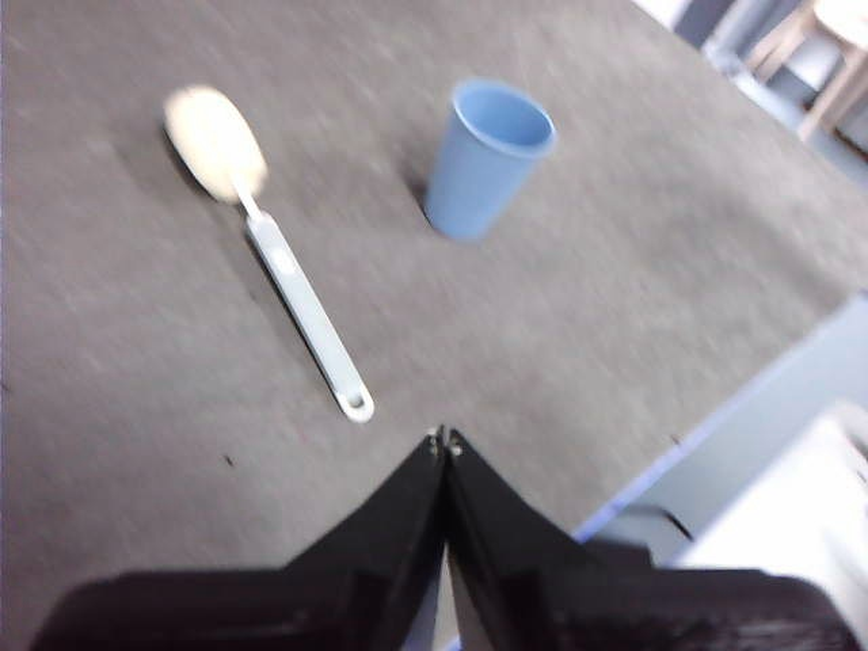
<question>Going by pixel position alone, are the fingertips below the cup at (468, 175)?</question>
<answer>Yes.</answer>
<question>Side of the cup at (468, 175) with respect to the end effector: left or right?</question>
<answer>I'd say right.</answer>
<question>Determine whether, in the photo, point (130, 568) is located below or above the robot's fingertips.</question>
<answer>Point (130, 568) appears below the robot's fingertips in the photo.</answer>
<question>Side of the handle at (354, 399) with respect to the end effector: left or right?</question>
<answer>I'd say left.</answer>
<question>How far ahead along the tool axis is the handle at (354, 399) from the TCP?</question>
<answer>Close to 0.232m.</answer>
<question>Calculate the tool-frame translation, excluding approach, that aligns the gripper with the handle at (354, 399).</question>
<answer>It's 0.057m to the left and 0.107m down.</answer>
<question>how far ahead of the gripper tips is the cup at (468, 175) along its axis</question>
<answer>Around 0.355m to go.</answer>
